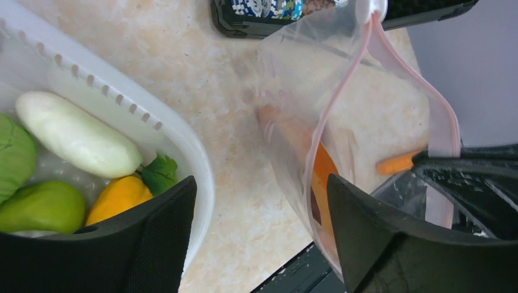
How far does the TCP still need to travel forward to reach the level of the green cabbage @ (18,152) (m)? Something like 0.064 meters.
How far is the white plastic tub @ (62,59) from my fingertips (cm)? Roughly 17.1 centimeters.
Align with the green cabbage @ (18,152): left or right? That's left.
